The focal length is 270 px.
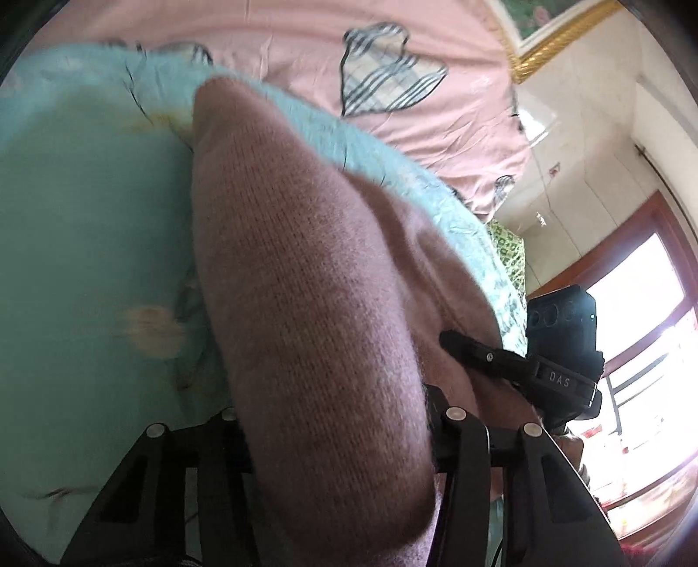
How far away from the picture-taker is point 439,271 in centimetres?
21.9

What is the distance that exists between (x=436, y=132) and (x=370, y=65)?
0.283 metres

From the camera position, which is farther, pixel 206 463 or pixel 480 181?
pixel 480 181

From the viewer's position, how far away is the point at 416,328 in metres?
0.152

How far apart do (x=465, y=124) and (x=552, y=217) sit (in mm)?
1727

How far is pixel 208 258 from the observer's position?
87 mm

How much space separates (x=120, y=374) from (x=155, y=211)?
0.313 ft

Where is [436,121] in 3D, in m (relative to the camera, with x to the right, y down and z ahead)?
(0.191, -0.352, 0.449)

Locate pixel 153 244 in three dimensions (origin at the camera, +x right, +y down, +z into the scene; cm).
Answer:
(-10.5, -2.6, 12.1)

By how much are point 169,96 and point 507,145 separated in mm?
829

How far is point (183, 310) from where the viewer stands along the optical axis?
120 mm

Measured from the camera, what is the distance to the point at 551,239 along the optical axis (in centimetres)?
161.5

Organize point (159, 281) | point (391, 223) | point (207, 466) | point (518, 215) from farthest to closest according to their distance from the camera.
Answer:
1. point (518, 215)
2. point (391, 223)
3. point (159, 281)
4. point (207, 466)

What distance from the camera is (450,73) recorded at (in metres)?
0.355

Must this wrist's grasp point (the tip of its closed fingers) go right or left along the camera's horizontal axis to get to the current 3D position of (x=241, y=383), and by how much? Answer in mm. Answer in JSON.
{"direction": "left", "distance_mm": 30}

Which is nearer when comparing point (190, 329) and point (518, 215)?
point (190, 329)

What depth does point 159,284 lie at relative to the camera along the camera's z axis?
116 mm

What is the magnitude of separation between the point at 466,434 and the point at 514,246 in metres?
1.629

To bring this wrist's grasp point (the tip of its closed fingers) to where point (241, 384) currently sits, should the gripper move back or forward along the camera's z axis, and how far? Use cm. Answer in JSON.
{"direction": "back", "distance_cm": 5.9}

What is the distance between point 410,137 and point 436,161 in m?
0.115

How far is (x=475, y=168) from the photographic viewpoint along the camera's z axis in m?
0.612

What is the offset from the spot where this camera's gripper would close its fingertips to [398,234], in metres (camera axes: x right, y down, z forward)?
(0.042, -0.078, 0.067)

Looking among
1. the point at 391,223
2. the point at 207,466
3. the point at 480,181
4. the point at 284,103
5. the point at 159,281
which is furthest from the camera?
the point at 480,181

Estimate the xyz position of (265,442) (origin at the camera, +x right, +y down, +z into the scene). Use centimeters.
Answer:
(-2.2, 4.2, 6.5)

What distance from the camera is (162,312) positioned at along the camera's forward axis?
11.3 centimetres

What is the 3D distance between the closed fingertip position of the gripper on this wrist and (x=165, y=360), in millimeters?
88
